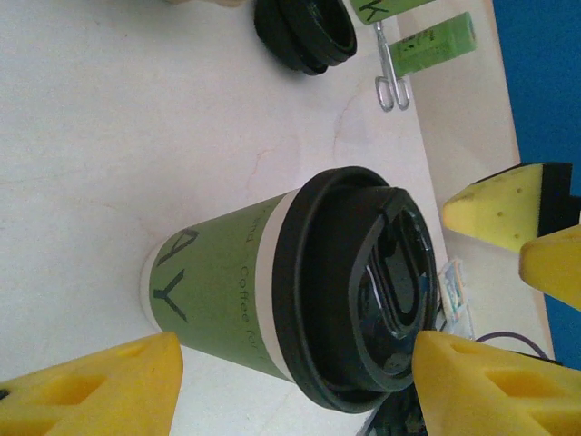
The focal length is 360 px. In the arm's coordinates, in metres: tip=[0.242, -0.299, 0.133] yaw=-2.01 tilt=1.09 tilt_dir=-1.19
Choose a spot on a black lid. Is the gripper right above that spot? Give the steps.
Black lid: pixel (354, 274)
Going straight down, the gripper lands at: (95, 335)
Error right in the picture: about 0.014 m
Error up in the picture: about 0.020 m
Picture right, in the arm's axes = (cos(yaw), sin(yaw)) = (cos(-2.01), sin(-2.01)) = (-0.425, -0.905)
Picture up, in the arm's axes = (-sin(yaw), cos(yaw)) = (0.905, -0.425)
Move = error right * picture right + error up * picture up = 0.014 * (-0.425, -0.905) + 0.020 * (0.905, -0.425) = (0.012, -0.021) m
Target = tip + move = (0.242, -0.299) + (0.012, -0.021) = (0.254, -0.320) m
Distance to move = sqrt(0.012^2 + (-0.021)^2) = 0.024 m
Lined up (within 0.02 m)? 0.024 >= 0.02, so no
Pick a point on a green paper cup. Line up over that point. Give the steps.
Green paper cup: pixel (245, 283)
Going straight down, the gripper lands at: (95, 335)
Error right in the picture: about 0.008 m
Error up in the picture: about 0.019 m
Picture right, in the arm's axes = (cos(yaw), sin(yaw)) = (cos(-2.01), sin(-2.01)) = (-0.425, -0.905)
Picture up, in the arm's axes = (-sin(yaw), cos(yaw)) = (0.905, -0.425)
Move = error right * picture right + error up * picture up = 0.008 * (-0.425, -0.905) + 0.019 * (0.905, -0.425) = (0.014, -0.015) m
Target = tip + move = (0.242, -0.299) + (0.014, -0.015) = (0.256, -0.314) m
Distance to move = sqrt(0.014^2 + (-0.015)^2) = 0.021 m
Lined up before moving (within 0.02 m)? 0.021 >= 0.02, so no
